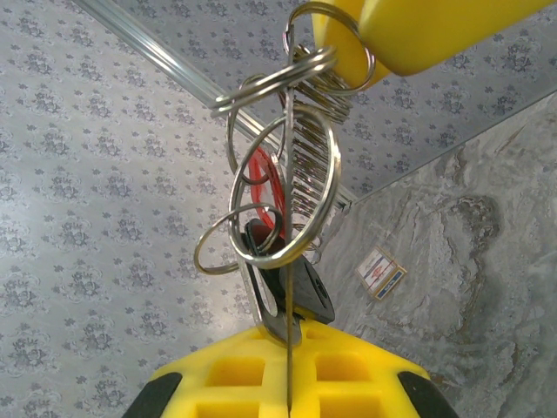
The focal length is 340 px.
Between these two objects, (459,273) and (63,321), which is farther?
(63,321)

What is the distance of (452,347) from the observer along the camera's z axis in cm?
35.2

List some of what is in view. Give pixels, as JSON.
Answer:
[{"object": "keyring", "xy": [285, 187]}]

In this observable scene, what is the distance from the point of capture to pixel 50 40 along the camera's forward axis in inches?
26.73

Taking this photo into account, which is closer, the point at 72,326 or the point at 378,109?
the point at 72,326

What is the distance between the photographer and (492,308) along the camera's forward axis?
0.34m

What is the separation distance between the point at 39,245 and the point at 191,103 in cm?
43.6

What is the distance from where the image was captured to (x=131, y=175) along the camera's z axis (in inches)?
26.10

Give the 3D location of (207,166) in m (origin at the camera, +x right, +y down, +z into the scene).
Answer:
(-0.167, -0.095, 0.757)

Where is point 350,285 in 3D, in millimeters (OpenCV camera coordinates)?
(116, 130, 587)

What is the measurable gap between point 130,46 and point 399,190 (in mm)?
671

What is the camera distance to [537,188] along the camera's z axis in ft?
1.27

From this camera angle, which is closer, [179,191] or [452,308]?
[452,308]

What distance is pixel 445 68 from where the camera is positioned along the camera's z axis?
1.916ft

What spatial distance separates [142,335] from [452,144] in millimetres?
646

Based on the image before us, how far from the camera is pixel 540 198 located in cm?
37.6

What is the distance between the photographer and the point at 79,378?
50.6 cm

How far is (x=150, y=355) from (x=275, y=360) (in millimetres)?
582
